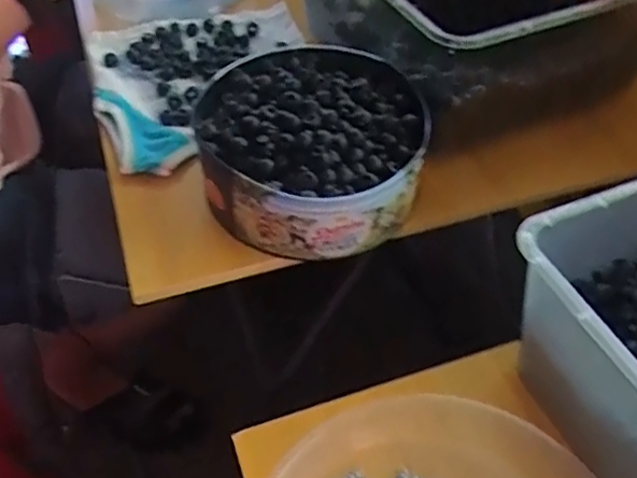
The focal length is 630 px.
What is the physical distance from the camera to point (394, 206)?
49.7 centimetres

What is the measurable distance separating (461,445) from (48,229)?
45.4 cm

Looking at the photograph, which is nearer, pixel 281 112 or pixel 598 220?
pixel 598 220

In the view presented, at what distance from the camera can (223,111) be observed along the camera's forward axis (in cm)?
53.2

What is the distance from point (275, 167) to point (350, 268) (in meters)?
0.388

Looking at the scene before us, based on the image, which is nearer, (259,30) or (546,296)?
(546,296)

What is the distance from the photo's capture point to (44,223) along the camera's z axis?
0.653m

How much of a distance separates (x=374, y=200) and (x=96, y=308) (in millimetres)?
363

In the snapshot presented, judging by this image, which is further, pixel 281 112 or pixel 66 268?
pixel 66 268

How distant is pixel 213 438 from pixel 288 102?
1.983 feet

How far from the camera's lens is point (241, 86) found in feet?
1.790

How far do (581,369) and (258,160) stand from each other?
0.271 metres

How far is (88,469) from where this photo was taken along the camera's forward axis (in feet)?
3.070

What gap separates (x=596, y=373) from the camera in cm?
40.7

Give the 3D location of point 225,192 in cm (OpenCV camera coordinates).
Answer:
(-7.3, -3.7, 49.9)

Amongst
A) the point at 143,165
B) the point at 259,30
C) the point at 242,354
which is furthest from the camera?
the point at 242,354

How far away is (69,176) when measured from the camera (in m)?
0.701

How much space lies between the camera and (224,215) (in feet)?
1.710

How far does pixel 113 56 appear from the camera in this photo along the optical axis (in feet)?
2.301

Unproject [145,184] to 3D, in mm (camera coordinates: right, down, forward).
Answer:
(-154, -49, 567)

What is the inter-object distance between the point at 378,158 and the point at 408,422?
20.4 centimetres

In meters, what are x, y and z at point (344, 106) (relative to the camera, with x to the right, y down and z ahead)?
(0.022, -0.110, 0.525)

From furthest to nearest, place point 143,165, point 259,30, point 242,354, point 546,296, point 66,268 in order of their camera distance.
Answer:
point 242,354, point 259,30, point 66,268, point 143,165, point 546,296
